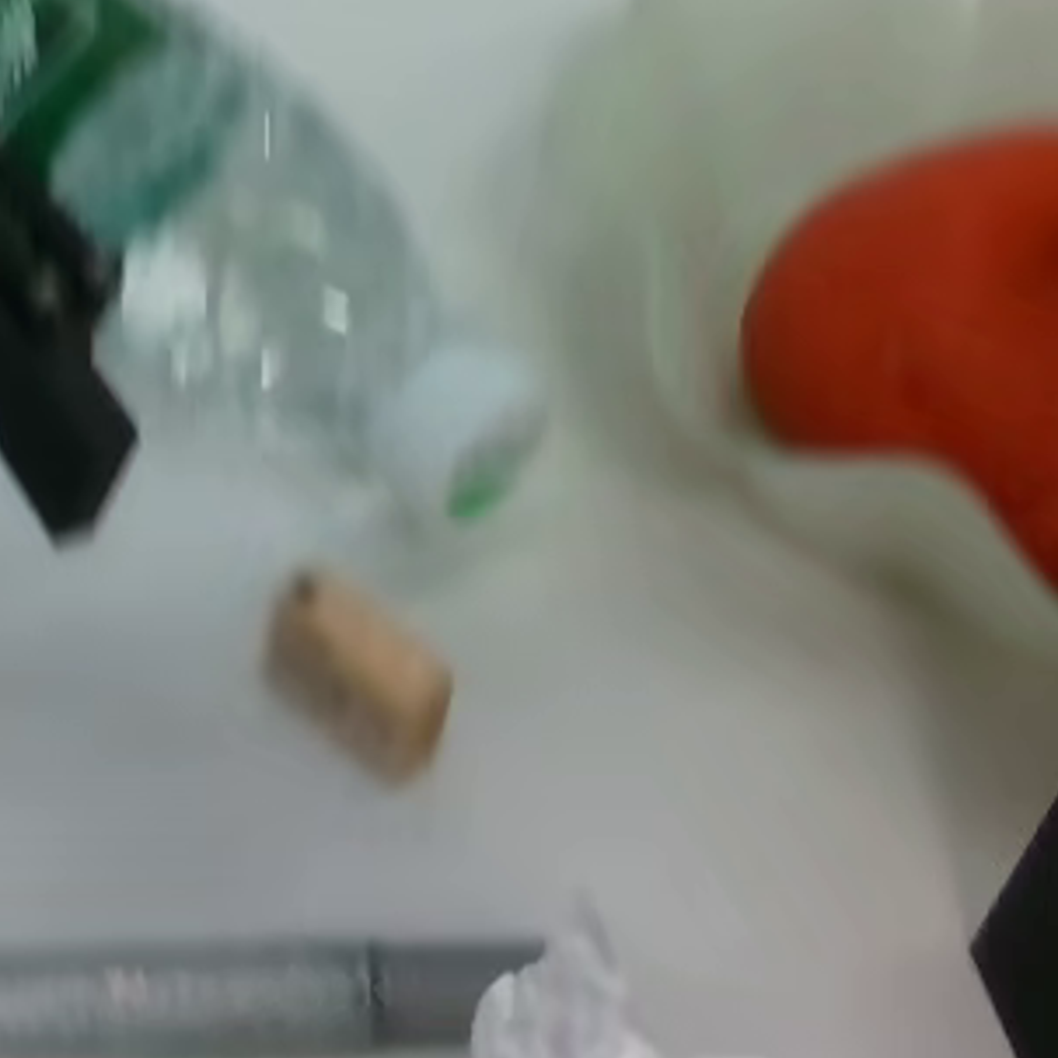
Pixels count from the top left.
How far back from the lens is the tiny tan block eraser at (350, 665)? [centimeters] Roughly 35.1 cm
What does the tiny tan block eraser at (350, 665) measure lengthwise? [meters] Roughly 0.034 m
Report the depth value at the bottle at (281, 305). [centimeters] Roughly 38.6 cm
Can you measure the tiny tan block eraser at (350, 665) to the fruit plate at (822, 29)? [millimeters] Roughly 211 mm
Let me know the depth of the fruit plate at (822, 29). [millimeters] Roughly 482 mm
